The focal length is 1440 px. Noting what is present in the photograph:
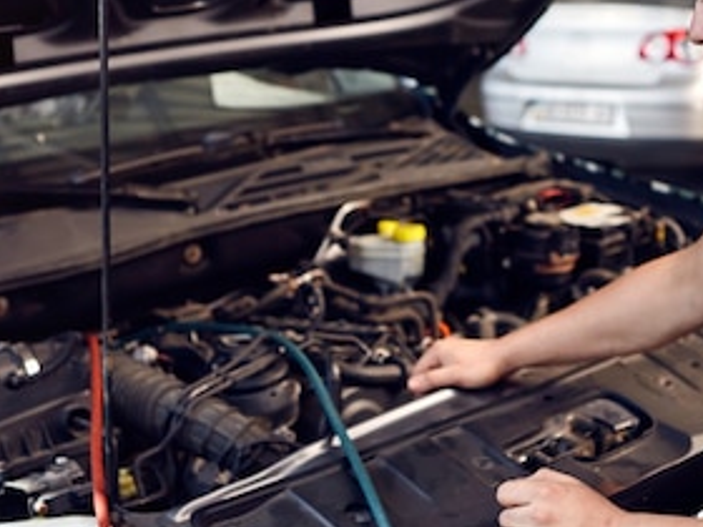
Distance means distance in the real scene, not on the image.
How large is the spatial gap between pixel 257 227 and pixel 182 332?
351 millimetres

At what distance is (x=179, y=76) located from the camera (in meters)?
2.64

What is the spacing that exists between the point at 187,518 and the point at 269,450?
0.22m

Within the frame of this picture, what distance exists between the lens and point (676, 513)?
187cm

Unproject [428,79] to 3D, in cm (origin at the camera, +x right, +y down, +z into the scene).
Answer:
(17, -40, 314)

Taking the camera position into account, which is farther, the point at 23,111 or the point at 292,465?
the point at 23,111

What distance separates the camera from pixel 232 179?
267 centimetres

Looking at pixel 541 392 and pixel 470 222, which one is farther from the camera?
pixel 470 222

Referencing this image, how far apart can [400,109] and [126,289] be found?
89cm

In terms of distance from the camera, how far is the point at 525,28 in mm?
3079

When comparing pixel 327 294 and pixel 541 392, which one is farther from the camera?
pixel 327 294

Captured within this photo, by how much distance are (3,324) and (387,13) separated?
1.03 meters

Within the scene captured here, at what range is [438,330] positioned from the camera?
247cm

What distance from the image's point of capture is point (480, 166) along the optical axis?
2.93m

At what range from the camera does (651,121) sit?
6.51 metres

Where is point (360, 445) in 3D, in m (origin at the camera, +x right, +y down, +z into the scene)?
(0.01, 0.24, 1.90)

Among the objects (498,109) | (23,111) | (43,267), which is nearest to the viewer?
(43,267)

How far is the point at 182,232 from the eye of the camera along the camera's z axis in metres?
2.50

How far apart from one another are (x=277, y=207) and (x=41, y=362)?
634 mm

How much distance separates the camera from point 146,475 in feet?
6.53

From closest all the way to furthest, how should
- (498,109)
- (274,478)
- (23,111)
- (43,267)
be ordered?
(274,478) → (43,267) → (23,111) → (498,109)

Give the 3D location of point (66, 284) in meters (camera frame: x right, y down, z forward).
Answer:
(-0.46, 0.04, 2.38)

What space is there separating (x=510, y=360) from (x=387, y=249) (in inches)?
24.2
